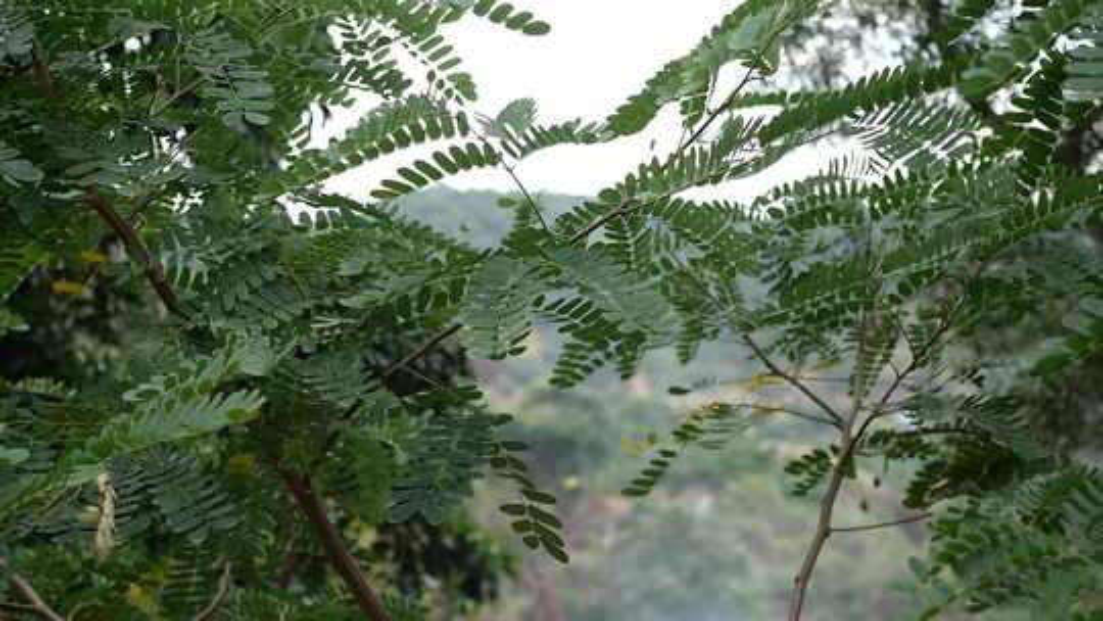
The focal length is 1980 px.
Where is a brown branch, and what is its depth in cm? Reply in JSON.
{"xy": [135, 252], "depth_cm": 176.5}
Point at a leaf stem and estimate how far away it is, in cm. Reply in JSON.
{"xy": [883, 523], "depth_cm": 201.6}
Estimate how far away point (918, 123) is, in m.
1.80
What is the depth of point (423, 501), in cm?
170.3
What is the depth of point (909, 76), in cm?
172.4
